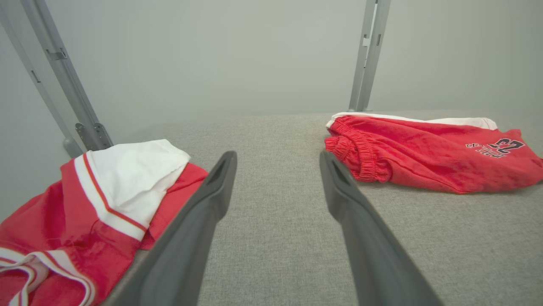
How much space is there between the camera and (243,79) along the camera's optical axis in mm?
730

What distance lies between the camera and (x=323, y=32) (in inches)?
26.10

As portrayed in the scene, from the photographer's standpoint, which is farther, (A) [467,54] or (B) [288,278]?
(A) [467,54]

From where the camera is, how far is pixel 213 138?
1.253 feet

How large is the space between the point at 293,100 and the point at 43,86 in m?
0.80

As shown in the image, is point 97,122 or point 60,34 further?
point 97,122

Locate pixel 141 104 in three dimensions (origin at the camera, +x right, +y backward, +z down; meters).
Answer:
(-0.487, -0.757, -0.152)

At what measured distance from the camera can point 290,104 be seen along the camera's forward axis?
78.8 cm

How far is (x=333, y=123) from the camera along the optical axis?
0.33 metres

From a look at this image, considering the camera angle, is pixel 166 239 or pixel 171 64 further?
pixel 171 64

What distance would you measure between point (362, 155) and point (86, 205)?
0.990ft

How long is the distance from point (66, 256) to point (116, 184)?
2.90 inches

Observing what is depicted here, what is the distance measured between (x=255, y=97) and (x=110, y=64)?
19.63 inches

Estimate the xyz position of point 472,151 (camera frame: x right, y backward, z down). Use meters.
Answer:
(0.247, -0.246, 0.007)

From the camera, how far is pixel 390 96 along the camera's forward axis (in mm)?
790

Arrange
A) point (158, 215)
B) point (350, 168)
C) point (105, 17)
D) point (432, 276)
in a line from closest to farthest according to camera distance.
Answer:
1. point (432, 276)
2. point (158, 215)
3. point (350, 168)
4. point (105, 17)

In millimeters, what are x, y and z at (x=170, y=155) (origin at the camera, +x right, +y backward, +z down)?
(-139, -281, 13)

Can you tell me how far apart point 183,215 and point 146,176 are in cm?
21.0

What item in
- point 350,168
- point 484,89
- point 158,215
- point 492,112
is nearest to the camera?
point 158,215

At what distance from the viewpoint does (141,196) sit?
0.717 ft

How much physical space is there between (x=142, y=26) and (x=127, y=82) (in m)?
0.20

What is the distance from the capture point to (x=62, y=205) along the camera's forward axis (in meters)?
0.21

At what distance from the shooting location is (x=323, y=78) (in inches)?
29.19
